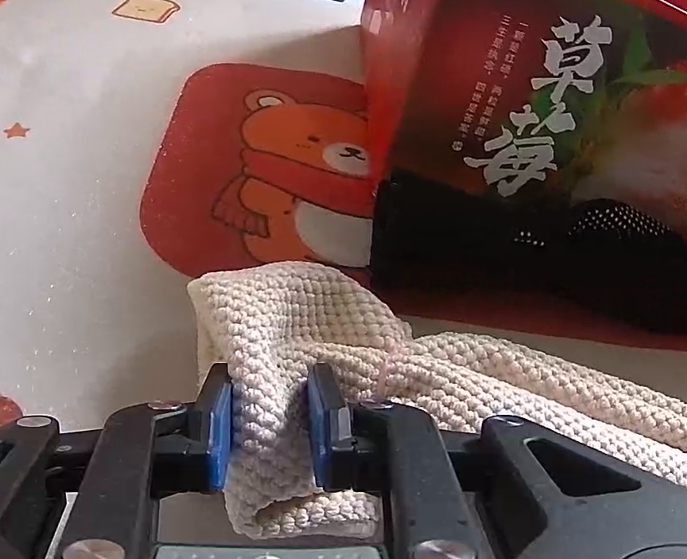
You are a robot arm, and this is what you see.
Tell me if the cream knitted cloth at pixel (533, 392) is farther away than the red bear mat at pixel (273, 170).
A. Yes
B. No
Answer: B
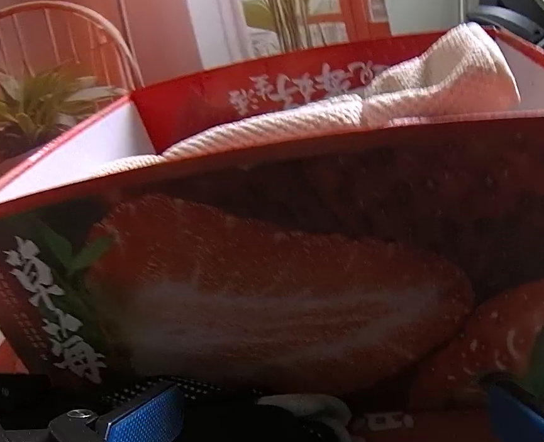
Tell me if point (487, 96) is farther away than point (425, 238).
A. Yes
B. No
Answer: A
